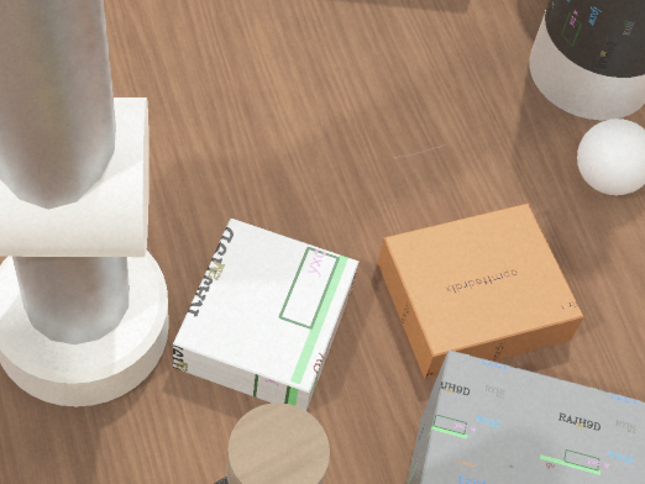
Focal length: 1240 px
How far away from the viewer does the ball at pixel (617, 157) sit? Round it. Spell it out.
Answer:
twenty-seven inches
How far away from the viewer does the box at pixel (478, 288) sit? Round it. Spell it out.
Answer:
twenty-five inches
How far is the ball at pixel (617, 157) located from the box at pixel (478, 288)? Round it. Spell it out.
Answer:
four inches
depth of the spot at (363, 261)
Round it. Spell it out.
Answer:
twenty-six inches
